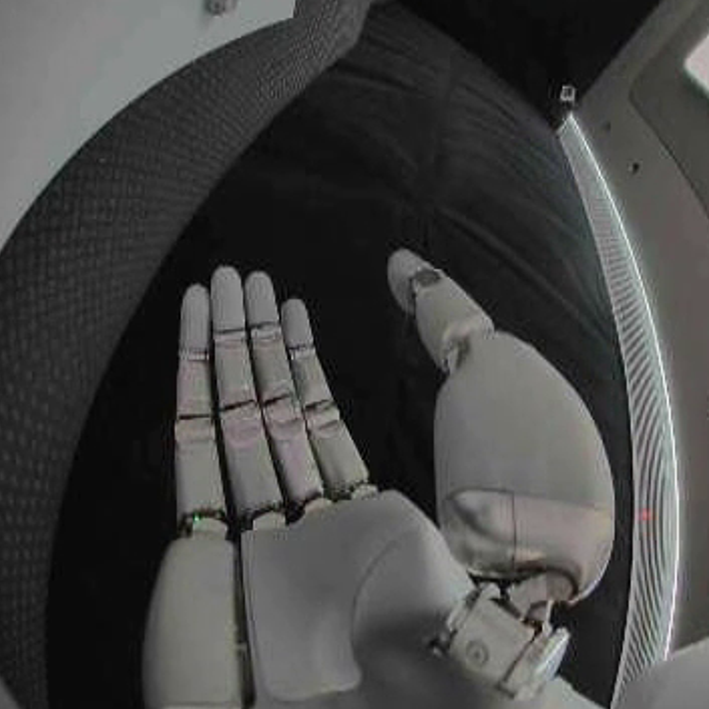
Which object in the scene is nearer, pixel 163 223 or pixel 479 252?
pixel 163 223

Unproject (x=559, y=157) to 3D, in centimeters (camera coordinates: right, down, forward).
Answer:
(175.0, -136.1, 164.3)

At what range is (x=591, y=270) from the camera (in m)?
1.207

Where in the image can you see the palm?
(306,462)

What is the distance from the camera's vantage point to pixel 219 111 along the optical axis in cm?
21.3

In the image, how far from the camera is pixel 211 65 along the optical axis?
16.5 cm

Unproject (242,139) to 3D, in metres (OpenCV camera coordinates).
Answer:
(-0.147, -0.214, 0.282)

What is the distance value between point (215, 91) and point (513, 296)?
96.2cm

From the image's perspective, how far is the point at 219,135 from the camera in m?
0.233

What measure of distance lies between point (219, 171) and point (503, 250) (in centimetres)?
97.6

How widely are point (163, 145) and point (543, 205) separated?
1655mm

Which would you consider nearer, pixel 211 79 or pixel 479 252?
pixel 211 79

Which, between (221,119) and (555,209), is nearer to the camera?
(221,119)

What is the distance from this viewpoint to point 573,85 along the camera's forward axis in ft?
4.966

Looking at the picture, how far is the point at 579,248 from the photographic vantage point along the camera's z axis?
1223 mm

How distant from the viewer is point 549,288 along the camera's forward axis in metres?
0.952

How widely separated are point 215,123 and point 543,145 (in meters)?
2.385

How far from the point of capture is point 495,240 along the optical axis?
89.9cm
